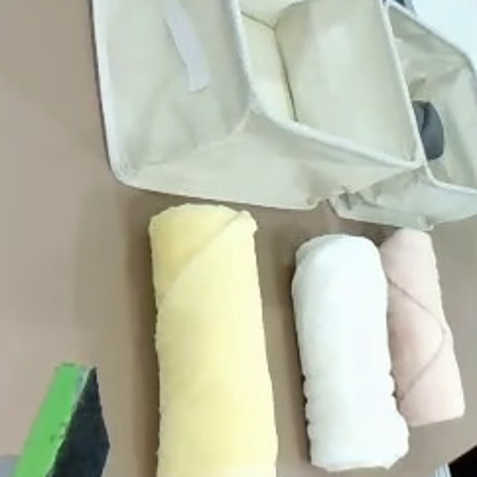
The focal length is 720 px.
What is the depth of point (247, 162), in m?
0.535
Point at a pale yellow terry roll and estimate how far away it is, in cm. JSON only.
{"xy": [219, 444], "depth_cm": 42.7}
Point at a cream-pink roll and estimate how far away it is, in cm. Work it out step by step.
Pixel: (420, 340)
Opposite edges: (402, 229), (434, 422)
Size in the image = sqrt((434 - 402)**2 + (422 - 229)**2) = 196 px
True size ~ 21.3 cm
Distance = focal length * true size / size in the image = 720 * 21.3 / 196 = 78.2 cm
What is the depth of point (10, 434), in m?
0.372
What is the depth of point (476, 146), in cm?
95.2
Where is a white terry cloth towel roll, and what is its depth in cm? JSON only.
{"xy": [359, 432], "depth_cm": 56.8}
